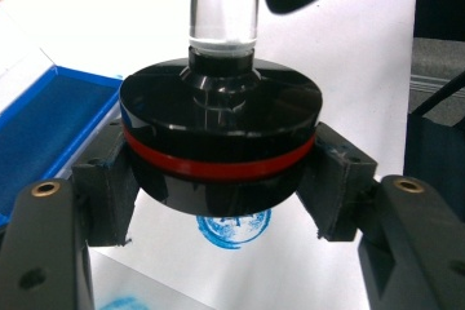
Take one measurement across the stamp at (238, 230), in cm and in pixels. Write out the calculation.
Physical size ≈ 3.4 cm
Edge pixels: (203, 234), (265, 227)
Apparent size = √((265 − 203)² + (234 − 227)²) = 62 px
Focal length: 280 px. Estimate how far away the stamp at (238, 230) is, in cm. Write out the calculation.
Distance = focal length × physical size ÷ apparent size = 280 × 3.4 ÷ 62 = 15.4 cm
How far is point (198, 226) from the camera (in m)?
0.160
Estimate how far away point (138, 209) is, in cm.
17.1
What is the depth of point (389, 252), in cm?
6.4
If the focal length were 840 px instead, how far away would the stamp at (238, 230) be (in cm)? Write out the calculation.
Distance = focal length × physical size ÷ apparent size = 840 × 3.4 ÷ 62 = 46.1 cm
